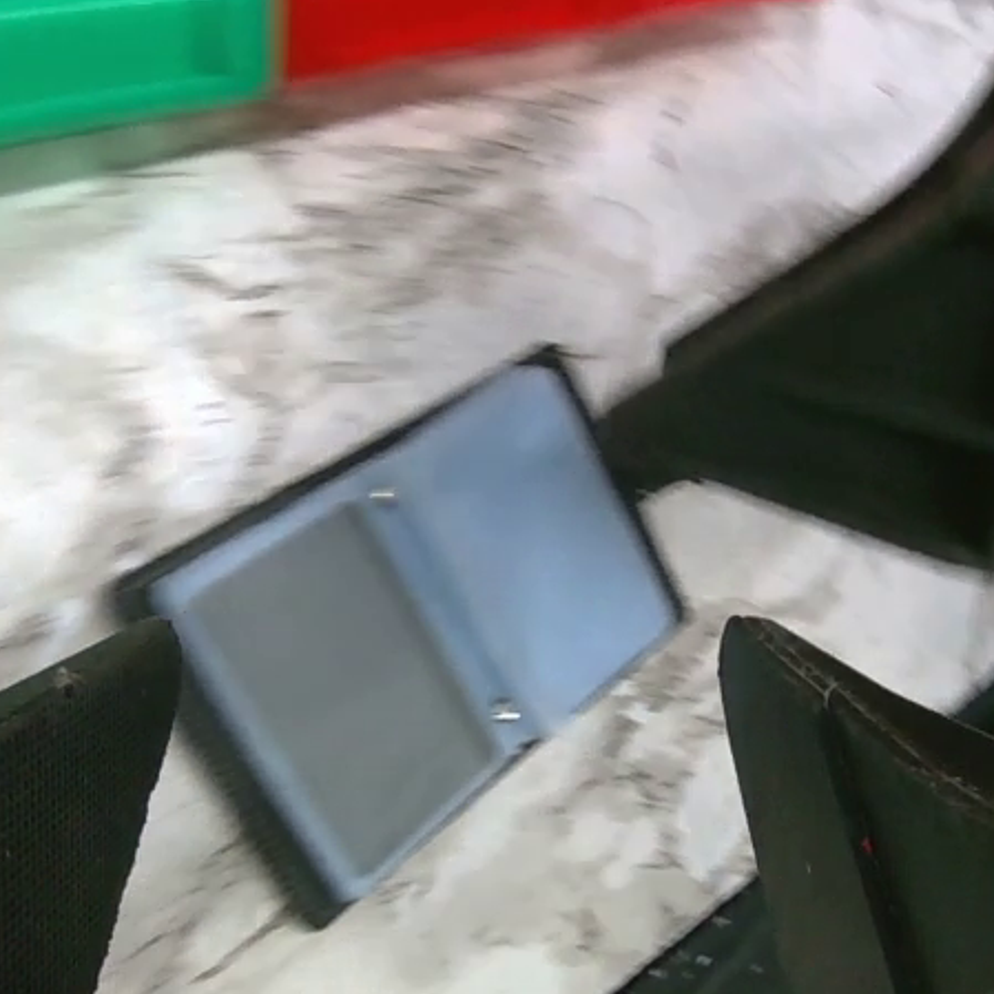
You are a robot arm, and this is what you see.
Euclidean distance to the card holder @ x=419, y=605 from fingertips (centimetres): 11.9
